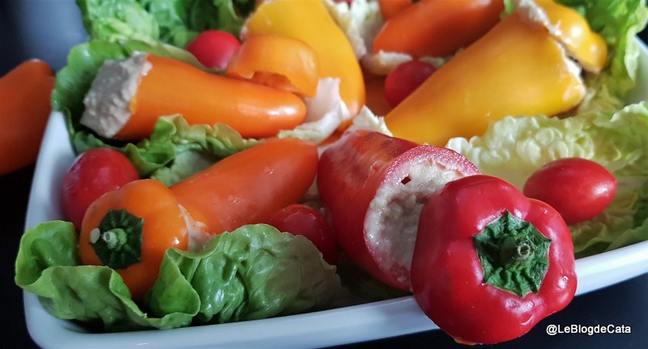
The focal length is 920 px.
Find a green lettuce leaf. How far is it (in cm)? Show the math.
Location: (180, 282)
Opposite edges: (14, 279), (338, 279)
Span in pixels = 338 - 14 = 324 px
True span: about 8.4 cm
Depth = focal length * true span / span in pixels = 920 * 8.4 / 324 = 23.9 cm
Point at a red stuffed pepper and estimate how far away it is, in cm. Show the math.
Location: (491, 261)
Opposite edges: (429, 197), (544, 316)
Span in pixels = sqrt((544 - 429)^2 + (316 - 197)^2) = 165 px
True span: about 4.0 cm
Depth = focal length * true span / span in pixels = 920 * 4.0 / 165 = 22.3 cm
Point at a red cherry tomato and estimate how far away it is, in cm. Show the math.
Location: (573, 188)
Opposite edges: (525, 183), (616, 192)
Span in pixels = sqrt((616 - 525)^2 + (192 - 183)^2) = 91 px
True span: about 2.6 cm
Depth = focal length * true span / span in pixels = 920 * 2.6 / 91 = 26.3 cm
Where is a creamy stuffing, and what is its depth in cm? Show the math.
Location: (113, 94)
Opposite edges: (93, 130), (138, 52)
Span in pixels = sqrt((138 - 93)^2 + (130 - 52)^2) = 90 px
True span: about 2.9 cm
Depth = focal length * true span / span in pixels = 920 * 2.9 / 90 = 29.6 cm
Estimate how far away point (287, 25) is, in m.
0.336
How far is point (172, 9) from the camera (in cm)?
36.4
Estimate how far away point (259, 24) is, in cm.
34.0
